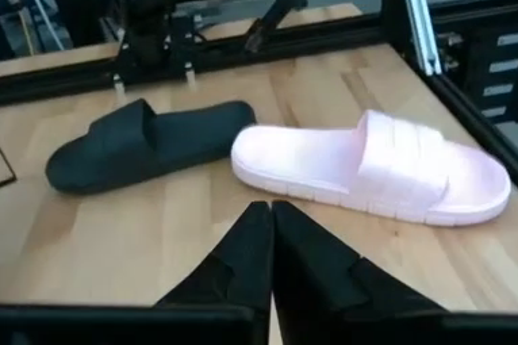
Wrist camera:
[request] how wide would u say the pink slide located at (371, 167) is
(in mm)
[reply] I'd put it at 92 mm.
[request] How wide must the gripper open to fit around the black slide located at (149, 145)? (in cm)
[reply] 8.7 cm
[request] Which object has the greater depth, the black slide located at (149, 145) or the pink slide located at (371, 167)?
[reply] The black slide is the farther one.
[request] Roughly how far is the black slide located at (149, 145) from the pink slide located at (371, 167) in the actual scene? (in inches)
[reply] Roughly 8.7 in.
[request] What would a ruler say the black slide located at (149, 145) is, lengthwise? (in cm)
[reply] It comes to about 23.5 cm.
